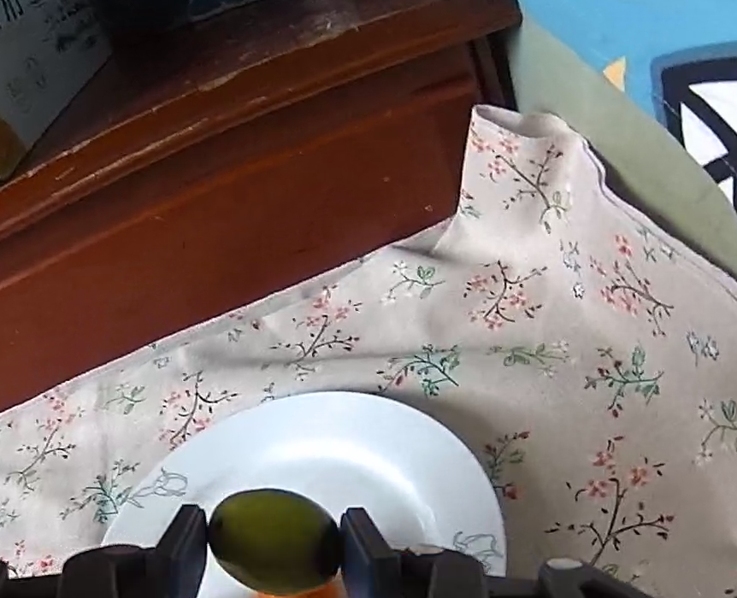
Let me know the depth of pixel (396, 369). Tell me briefly. About 35.0 cm from the camera.
Now find how far pixel (554, 157) is from pixel (397, 23). Tell me briefly. About 11.1 cm apart.
How far does pixel (554, 157) lie from the point of view of this shot? Tell me briefly. Close to 33.7 cm.
Check: pixel (397, 23) nearer than 20 cm to camera? no
Determine whether pixel (19, 35) is located at a distance greater than 20 cm from the camera. yes
What's the camera's distance to pixel (92, 194)? Tell me briefly. Roughly 35.0 cm.
